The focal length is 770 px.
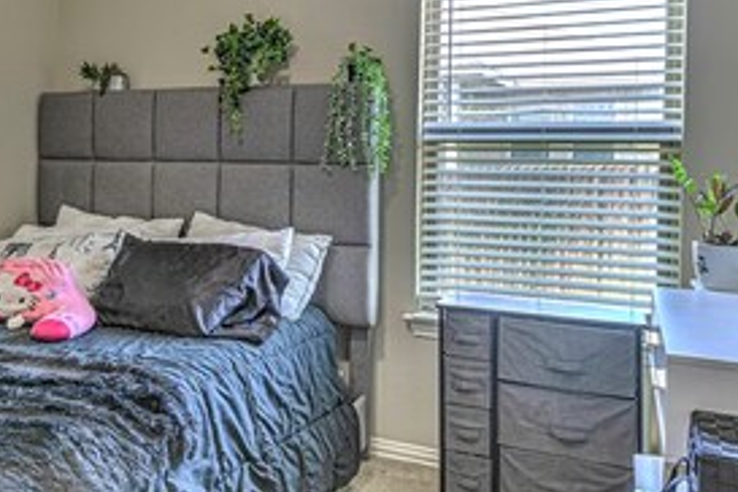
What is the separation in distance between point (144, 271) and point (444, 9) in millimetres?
1674

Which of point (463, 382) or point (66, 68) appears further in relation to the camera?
point (66, 68)

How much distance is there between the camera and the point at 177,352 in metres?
2.40

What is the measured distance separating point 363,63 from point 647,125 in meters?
1.08

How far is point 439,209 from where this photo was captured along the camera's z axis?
11.3 feet

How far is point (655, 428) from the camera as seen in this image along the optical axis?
2477 millimetres

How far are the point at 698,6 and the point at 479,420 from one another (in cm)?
170

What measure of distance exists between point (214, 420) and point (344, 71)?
167 centimetres

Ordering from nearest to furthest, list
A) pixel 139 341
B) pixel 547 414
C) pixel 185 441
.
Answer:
1. pixel 185 441
2. pixel 139 341
3. pixel 547 414

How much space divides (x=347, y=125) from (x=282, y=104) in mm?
328

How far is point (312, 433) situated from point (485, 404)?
0.65m

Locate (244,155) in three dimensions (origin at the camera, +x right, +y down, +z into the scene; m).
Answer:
(-0.57, -0.41, 3.43)

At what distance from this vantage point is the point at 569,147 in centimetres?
327

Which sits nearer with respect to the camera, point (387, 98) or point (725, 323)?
point (725, 323)

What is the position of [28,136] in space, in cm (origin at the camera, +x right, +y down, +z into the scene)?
(-173, -55, 366)

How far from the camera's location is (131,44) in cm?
370

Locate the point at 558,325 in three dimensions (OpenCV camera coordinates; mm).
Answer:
(622, 261, 2969)

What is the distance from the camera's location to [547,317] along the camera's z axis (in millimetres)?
2979

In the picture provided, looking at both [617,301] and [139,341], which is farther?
[617,301]

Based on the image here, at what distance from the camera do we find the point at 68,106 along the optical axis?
3649mm

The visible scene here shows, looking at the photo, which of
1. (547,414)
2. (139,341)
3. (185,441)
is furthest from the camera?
(547,414)

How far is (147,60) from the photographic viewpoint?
12.1 feet
